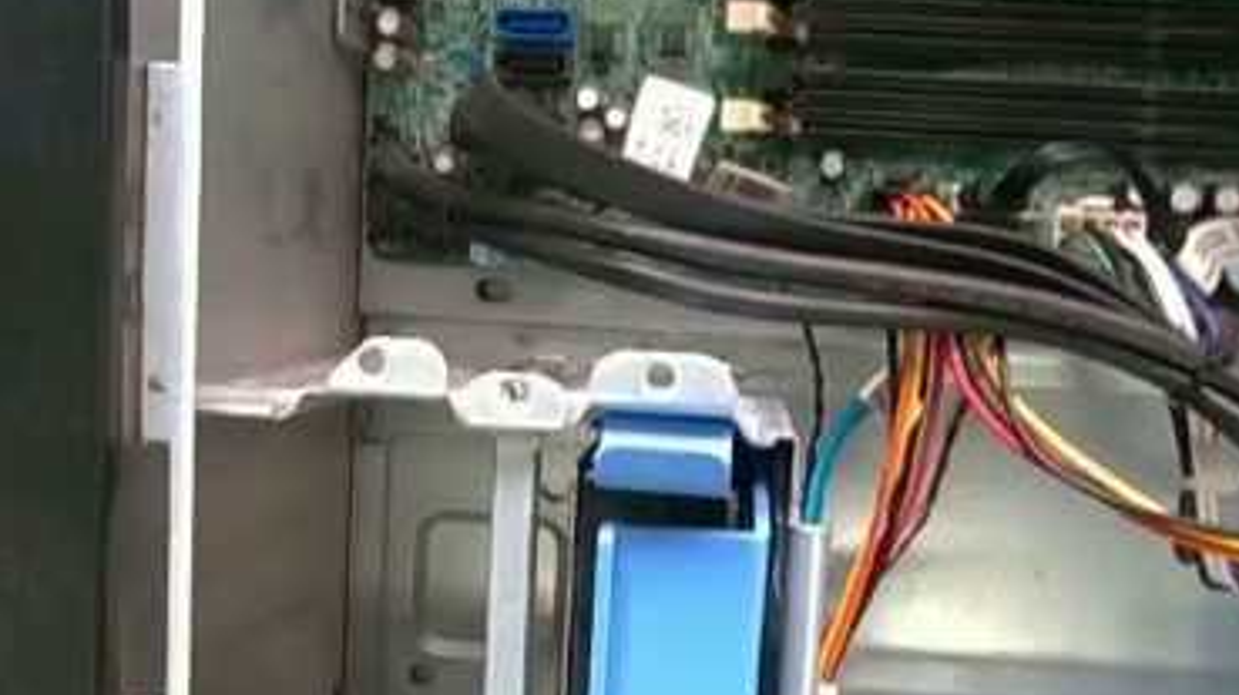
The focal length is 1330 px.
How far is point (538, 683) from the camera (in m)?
0.177
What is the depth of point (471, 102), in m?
0.246
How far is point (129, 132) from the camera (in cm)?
15.4
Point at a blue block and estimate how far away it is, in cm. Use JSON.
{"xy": [679, 592], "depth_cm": 16.6}
